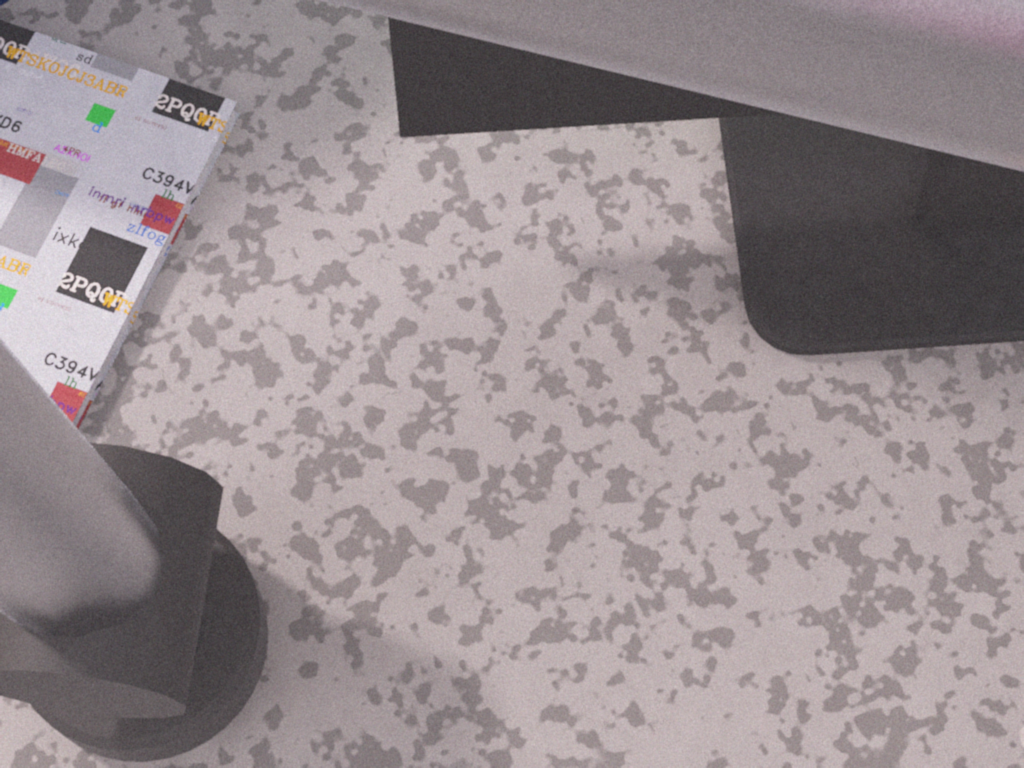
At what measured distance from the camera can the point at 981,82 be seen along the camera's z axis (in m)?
0.20

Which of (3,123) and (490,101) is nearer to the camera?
(490,101)

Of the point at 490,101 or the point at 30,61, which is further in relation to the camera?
the point at 30,61

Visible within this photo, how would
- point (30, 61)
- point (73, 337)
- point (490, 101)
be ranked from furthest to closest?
point (30, 61), point (73, 337), point (490, 101)

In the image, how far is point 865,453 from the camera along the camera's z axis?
0.76 meters

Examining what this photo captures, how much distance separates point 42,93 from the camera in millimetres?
805

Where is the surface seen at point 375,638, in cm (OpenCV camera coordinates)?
(-5.7, 10.7, 72.2)

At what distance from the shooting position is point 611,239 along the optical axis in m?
0.79

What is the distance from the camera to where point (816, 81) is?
0.673ft

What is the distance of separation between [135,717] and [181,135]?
283 mm

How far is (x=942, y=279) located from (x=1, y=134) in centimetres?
43.7

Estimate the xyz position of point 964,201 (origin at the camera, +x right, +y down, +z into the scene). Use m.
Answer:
(0.200, -0.081, 0.761)

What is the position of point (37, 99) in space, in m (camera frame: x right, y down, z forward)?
(-0.222, -0.133, 0.804)

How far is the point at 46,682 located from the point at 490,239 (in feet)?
0.98

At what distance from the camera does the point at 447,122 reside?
715 millimetres

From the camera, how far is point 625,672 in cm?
71.8

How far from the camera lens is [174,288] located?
78.1cm

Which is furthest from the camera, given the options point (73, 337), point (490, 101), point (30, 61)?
point (30, 61)

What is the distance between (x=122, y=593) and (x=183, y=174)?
269 millimetres

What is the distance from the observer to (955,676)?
719 millimetres

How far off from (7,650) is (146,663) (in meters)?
0.05

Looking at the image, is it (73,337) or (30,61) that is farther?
(30,61)
